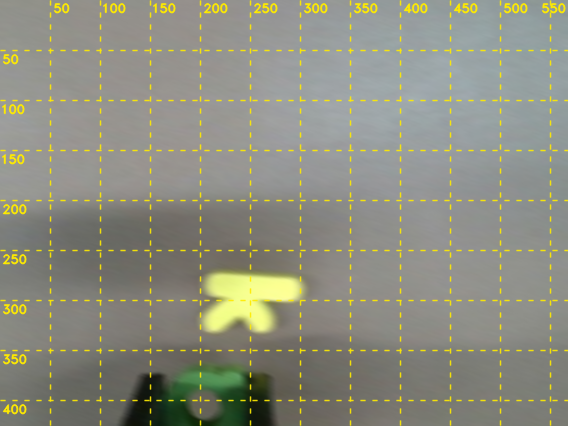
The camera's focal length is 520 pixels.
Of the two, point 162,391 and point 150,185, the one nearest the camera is point 162,391.
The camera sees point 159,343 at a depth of 19.4cm.
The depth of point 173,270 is 19.1cm.
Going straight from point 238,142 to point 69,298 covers 8.7cm.
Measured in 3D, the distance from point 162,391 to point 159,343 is 4.9cm.
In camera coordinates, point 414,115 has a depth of 18.7cm.
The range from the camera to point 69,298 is 19.2cm.
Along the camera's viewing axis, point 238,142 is 18.7cm out.
